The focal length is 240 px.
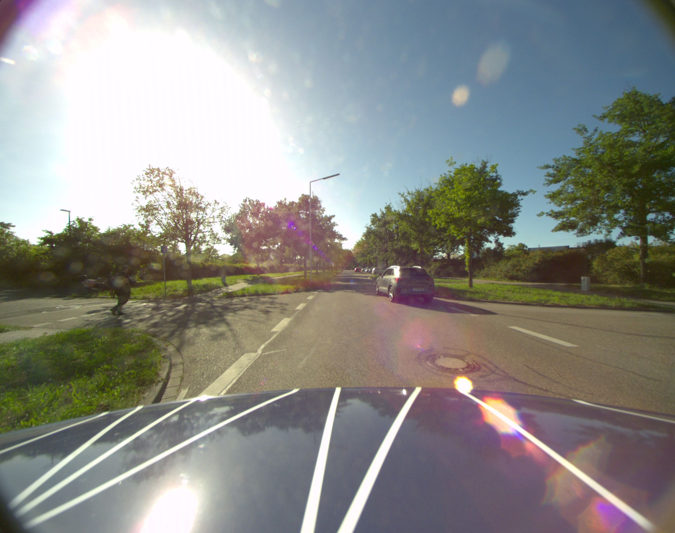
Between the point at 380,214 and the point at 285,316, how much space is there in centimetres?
3782

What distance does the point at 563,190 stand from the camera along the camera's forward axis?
16200 mm

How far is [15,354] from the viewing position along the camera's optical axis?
15.0 ft

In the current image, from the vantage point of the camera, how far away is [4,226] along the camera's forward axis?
20.8 metres

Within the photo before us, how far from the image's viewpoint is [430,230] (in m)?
23.2

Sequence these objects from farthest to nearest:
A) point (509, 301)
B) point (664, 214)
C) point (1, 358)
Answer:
1. point (664, 214)
2. point (509, 301)
3. point (1, 358)

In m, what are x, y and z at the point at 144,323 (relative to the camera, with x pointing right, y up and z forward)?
(-6.34, -1.78, 7.73)

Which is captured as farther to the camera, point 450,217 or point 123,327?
point 450,217

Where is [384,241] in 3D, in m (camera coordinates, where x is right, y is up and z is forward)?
(7.71, 4.64, 39.76)

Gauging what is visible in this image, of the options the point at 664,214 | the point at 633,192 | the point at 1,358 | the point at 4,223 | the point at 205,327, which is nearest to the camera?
the point at 1,358

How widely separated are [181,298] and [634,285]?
27.3 meters

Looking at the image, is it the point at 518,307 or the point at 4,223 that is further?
the point at 4,223

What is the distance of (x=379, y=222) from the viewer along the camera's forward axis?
1611 inches

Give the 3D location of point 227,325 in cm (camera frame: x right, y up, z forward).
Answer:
(-339, -170, 720)

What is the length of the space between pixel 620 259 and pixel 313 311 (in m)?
19.8

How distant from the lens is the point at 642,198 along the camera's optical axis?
1094 centimetres

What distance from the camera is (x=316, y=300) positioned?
1225 cm

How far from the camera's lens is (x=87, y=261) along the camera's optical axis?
2083 centimetres

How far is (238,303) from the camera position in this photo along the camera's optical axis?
1151 cm

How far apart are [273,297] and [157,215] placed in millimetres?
10769

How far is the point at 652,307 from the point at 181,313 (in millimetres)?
18005

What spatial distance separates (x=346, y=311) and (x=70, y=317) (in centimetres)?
1042

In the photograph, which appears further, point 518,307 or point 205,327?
point 518,307
